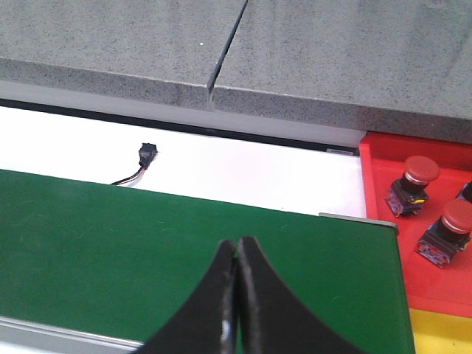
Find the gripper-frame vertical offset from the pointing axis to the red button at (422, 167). down: 7.1 cm
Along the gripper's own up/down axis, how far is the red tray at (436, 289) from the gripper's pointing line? down: 18.6 cm
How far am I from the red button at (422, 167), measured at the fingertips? 35.9 cm
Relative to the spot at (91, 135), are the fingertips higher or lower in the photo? lower
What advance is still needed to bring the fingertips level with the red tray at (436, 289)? 22.4 cm
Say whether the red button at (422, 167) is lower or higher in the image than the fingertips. higher
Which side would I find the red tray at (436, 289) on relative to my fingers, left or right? right
